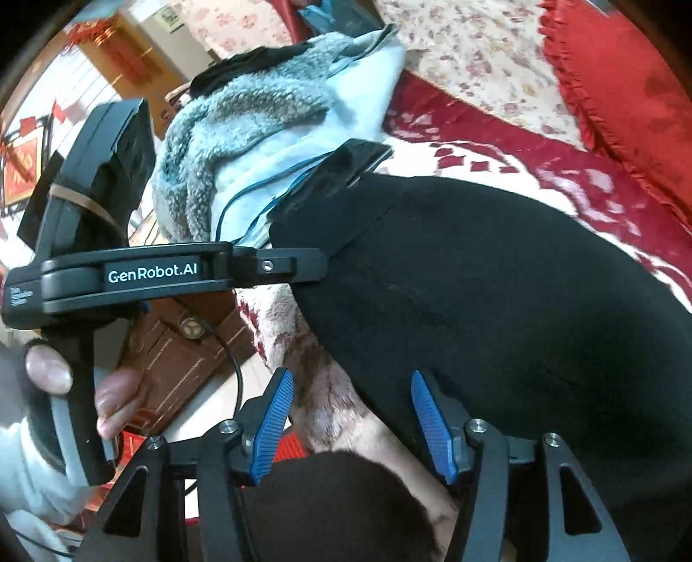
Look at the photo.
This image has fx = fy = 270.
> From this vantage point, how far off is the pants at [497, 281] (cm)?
11.5 centimeters
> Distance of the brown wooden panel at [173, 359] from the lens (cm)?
66.0 centimeters
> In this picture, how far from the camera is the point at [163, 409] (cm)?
73.4 centimeters
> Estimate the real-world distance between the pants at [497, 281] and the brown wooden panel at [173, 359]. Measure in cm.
82.3 centimeters
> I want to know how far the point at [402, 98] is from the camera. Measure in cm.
30.9 centimeters
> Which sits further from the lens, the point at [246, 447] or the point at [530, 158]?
The point at [530, 158]
